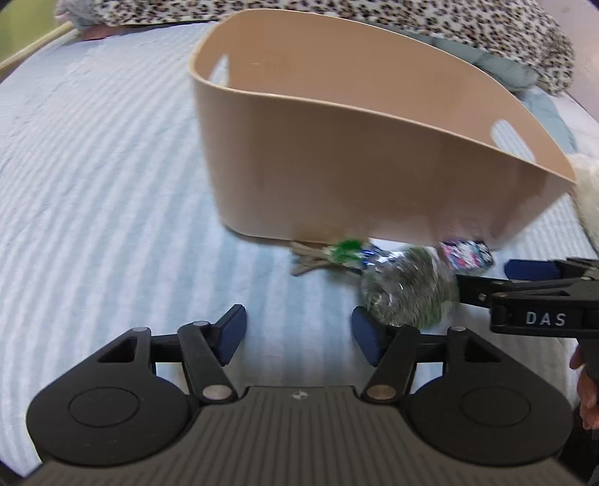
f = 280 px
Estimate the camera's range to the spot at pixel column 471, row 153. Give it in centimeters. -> Roughly 10.8cm
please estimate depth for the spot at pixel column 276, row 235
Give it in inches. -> Roughly 7.0in
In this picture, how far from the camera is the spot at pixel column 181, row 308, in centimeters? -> Roughly 15.4cm
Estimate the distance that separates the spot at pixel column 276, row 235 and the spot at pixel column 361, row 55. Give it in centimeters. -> Roughly 21.0cm
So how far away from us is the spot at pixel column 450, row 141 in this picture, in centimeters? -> Roughly 10.3cm
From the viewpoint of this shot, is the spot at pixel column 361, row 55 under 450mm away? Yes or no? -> Yes
